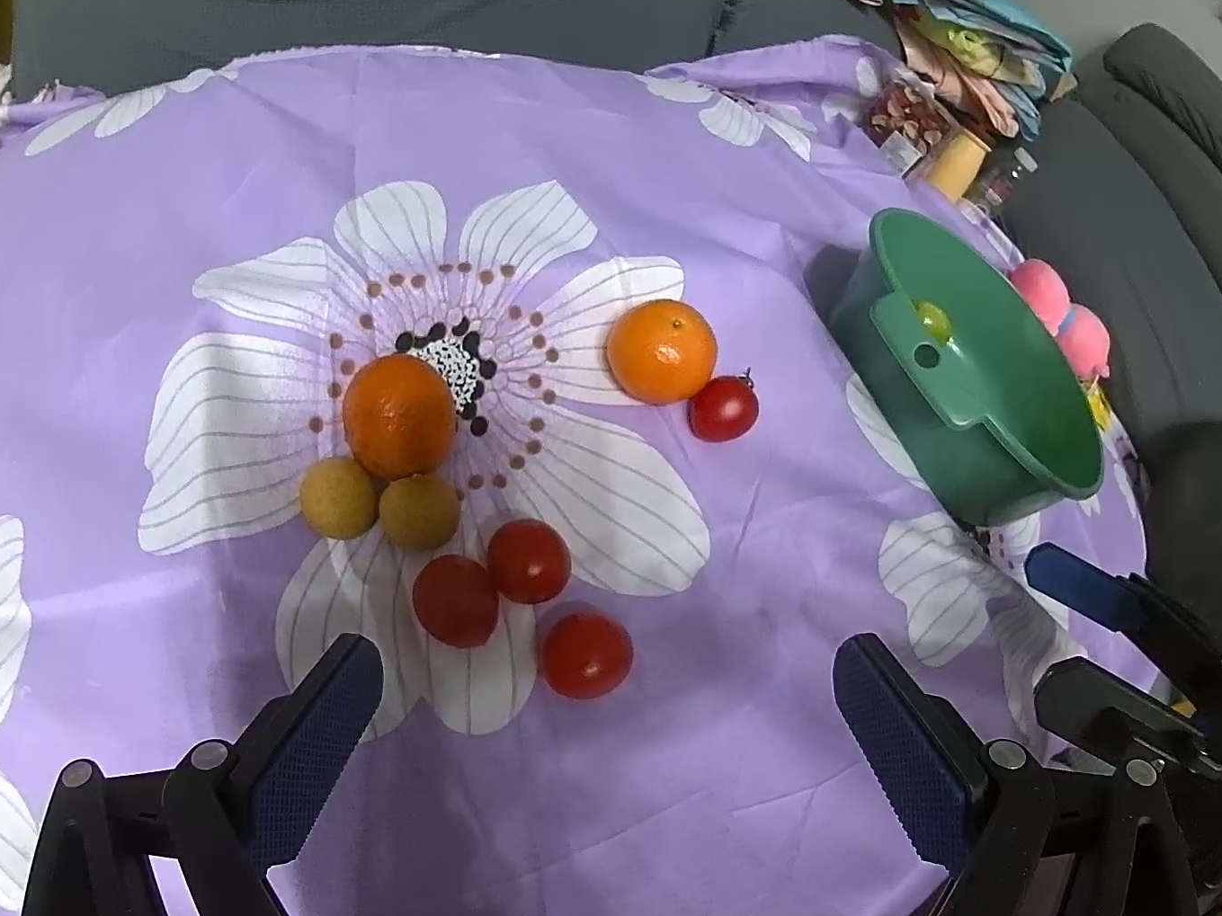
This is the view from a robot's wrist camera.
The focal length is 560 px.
1. In this wrist-camera shot, is the tomato at column 587, row 651 to the right or the left of the green bowl at column 1007, row 436?
(1) right
(2) left
(2)
2. To bring the green bowl at column 1007, row 436 to the large orange at column 662, row 342, should the robot move it toward the left or the right side of the image?
(1) left
(2) right
(1)
3. Is the tomato at column 587, row 651 thinner than 2 in across?
(1) No
(2) Yes
(2)
4. Suppose the green bowl at column 1007, row 436 doesn't move. Would the purple flowered cloth at column 522, row 894 have to travel farther from the camera or closer to the camera to reach it?
(1) closer
(2) farther
(2)
5. Which side of the image would the purple flowered cloth at column 522, row 894 move toward on its way to the green bowl at column 1007, row 436, the left or the right?
(1) left
(2) right
(2)
6. Would the robot find the large orange at column 662, row 342 too wide for its fingers, which open to 3 in?
(1) Yes
(2) No
(2)
7. Relative to the photo, should the purple flowered cloth at column 522, row 894 be pushed down or up so it arrives at the green bowl at column 1007, row 436?
(1) down
(2) up
(2)
8. Does the large orange at column 662, row 342 have to move farther from or closer to the camera to get to the purple flowered cloth at column 522, row 894?
(1) farther
(2) closer
(2)
